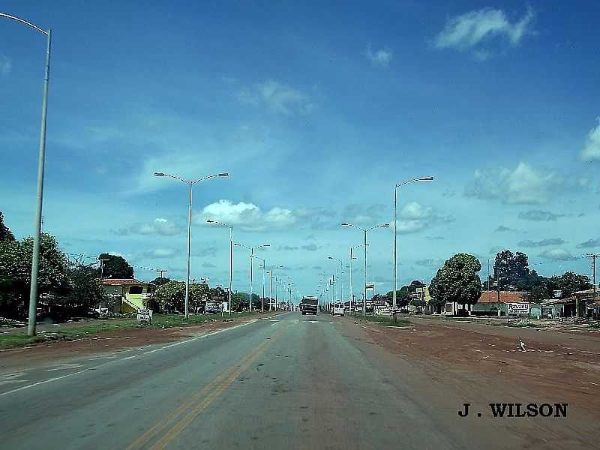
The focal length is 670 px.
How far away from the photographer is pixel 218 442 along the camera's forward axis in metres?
8.89

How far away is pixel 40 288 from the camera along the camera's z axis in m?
63.2

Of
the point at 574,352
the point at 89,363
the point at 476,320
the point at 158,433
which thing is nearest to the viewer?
the point at 158,433

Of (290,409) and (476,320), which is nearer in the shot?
(290,409)

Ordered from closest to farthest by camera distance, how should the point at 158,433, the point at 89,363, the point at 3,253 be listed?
1. the point at 158,433
2. the point at 89,363
3. the point at 3,253

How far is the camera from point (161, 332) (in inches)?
1617

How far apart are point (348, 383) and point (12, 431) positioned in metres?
8.05

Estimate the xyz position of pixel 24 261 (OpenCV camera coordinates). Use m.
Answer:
(-24.54, 3.24, 59.78)

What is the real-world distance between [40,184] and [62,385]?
15460 millimetres

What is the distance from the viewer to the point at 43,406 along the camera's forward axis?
39.1 feet

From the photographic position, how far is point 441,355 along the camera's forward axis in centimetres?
2522

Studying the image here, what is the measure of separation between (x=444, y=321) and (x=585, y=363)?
56256mm

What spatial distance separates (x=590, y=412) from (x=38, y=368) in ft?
46.4

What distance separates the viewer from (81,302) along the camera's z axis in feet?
250

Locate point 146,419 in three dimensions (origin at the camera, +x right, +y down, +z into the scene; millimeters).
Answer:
(-2398, 3043, 10500)

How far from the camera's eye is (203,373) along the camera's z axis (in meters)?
17.2

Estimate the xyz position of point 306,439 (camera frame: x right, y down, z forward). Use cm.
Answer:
(9, 294, 920)

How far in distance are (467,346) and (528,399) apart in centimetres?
1792

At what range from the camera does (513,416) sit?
11344 millimetres

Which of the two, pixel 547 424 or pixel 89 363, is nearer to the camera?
pixel 547 424

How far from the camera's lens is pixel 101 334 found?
3691 centimetres

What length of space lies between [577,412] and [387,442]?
4620 mm

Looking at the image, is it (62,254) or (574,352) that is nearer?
(574,352)
